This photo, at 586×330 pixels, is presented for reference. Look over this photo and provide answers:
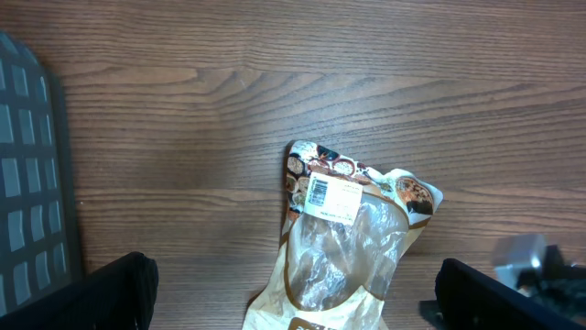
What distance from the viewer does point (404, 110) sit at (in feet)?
1.06

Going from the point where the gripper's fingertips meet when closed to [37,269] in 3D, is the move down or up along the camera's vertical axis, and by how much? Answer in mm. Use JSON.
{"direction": "down", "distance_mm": 42}

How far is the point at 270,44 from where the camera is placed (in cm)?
30.6

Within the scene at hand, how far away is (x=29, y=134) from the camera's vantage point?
0.22m

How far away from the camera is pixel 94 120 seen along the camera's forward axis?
291 millimetres

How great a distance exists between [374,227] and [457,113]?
0.551ft

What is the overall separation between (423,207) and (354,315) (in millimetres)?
120

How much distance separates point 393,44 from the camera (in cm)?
31.9

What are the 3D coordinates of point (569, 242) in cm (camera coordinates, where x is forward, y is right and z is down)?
(35.0, 32.6, 9.0)

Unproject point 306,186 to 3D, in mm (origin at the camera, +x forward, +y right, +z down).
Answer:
(278, 10, 19)

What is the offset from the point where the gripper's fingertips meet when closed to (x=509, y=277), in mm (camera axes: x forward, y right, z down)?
(74, 124, 30)

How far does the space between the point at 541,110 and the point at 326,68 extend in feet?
0.84

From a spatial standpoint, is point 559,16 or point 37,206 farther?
point 559,16

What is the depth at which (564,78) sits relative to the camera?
0.34 m

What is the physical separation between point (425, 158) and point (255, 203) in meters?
0.19

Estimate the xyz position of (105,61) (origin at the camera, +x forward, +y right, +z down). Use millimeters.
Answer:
(290, -187, -103)

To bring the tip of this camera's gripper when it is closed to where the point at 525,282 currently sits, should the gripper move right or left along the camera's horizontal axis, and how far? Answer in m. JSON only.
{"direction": "right", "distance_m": 0.130}

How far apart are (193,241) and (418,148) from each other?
26.1cm

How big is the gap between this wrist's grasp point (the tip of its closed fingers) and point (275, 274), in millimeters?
237

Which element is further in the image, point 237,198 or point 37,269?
point 237,198

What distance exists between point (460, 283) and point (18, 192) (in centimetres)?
26.8

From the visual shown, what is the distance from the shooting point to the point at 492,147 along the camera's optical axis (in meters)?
0.34

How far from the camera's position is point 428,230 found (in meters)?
0.33

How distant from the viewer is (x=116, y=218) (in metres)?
0.30

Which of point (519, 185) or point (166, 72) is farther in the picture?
point (519, 185)

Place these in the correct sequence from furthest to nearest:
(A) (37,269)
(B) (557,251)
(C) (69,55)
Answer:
(C) (69,55) → (A) (37,269) → (B) (557,251)

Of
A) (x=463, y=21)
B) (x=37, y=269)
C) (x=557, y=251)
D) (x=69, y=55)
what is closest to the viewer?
(x=557, y=251)
